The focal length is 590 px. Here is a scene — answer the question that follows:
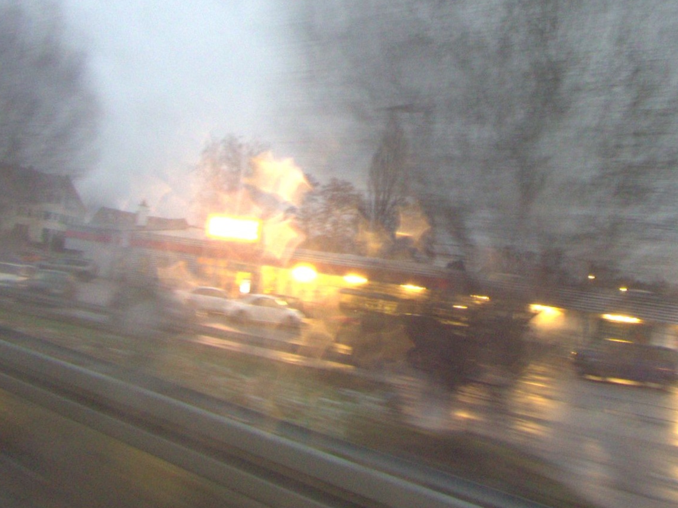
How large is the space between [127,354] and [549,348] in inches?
623

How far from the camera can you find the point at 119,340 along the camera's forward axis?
68.5 ft

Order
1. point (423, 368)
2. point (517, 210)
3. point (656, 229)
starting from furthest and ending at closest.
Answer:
point (423, 368)
point (517, 210)
point (656, 229)

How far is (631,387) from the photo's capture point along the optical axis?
5.30 metres

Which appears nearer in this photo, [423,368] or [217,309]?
[423,368]

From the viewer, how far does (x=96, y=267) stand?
48492 millimetres

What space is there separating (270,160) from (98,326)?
755 inches

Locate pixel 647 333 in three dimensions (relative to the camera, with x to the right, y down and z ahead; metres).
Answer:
(2.70, 0.67, 4.82)

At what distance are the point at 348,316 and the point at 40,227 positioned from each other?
28.0 ft

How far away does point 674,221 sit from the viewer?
4374 millimetres

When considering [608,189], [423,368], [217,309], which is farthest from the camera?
[217,309]

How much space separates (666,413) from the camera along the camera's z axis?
18344 mm

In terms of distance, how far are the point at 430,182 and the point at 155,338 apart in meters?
17.9

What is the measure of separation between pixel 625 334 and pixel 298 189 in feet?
10.4

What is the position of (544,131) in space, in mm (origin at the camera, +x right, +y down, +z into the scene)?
(1473, -848, 4084)

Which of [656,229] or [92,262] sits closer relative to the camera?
[656,229]

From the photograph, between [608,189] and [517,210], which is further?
[517,210]

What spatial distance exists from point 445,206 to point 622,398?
237 cm

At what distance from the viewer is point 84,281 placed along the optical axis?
48.2 meters

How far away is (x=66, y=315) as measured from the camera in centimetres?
2330

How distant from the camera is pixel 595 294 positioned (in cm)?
458

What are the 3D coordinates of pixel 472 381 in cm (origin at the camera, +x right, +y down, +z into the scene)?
(217, 198, 926)

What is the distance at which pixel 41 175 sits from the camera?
12757mm
